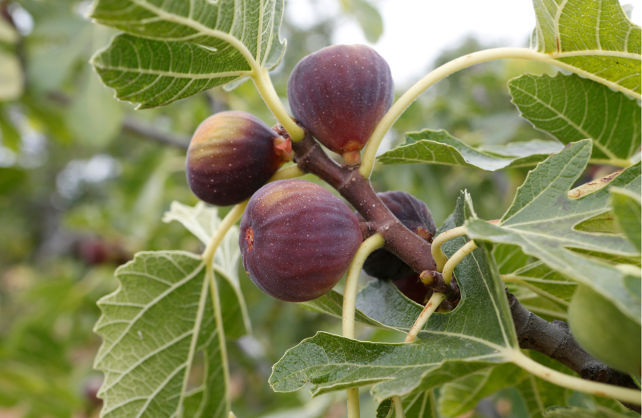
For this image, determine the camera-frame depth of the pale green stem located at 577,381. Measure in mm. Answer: Around 206 millimeters.
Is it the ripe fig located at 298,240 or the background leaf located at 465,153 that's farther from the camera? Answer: The background leaf.
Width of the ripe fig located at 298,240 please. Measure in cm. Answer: Around 4.7 centimeters.
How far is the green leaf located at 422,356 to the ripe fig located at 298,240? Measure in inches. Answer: Around 2.5 inches.
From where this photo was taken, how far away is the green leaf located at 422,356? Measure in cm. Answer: Around 23.5 centimeters.
